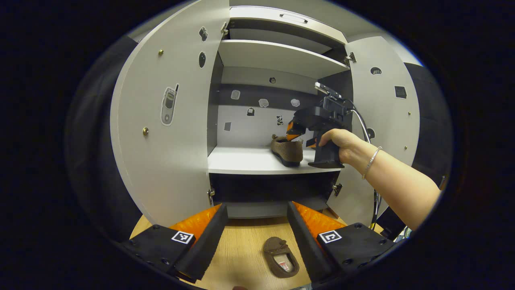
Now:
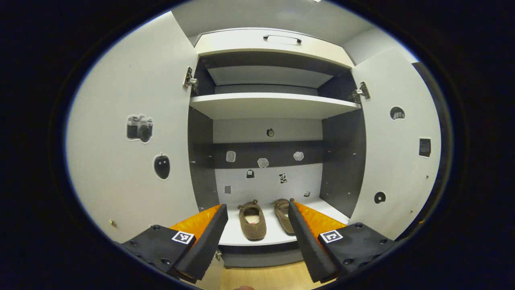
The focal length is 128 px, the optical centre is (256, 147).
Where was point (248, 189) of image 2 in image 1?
[247, 127]
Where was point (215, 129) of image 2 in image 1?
[225, 72]
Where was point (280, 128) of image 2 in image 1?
[282, 78]
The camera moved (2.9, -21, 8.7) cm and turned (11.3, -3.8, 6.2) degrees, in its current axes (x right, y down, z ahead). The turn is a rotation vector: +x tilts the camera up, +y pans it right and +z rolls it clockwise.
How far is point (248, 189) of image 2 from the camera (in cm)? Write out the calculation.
Same point in image 1: (247, 127)
Lens distortion: too large to triangulate
Depth ≈ 56.0 cm
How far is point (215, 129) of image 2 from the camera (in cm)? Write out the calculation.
Same point in image 1: (225, 72)
Lens distortion: too large to triangulate
Depth ≈ 53.1 cm
